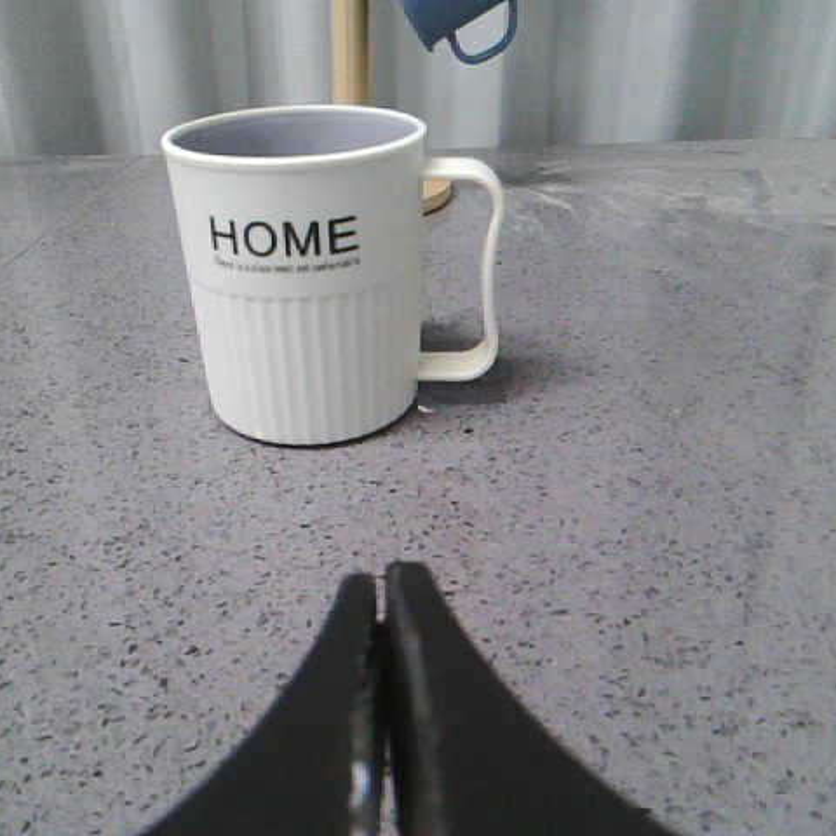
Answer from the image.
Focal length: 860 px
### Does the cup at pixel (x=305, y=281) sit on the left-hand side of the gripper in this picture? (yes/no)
Yes.

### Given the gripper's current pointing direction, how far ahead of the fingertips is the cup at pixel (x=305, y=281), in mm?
Estimated 156 millimetres.

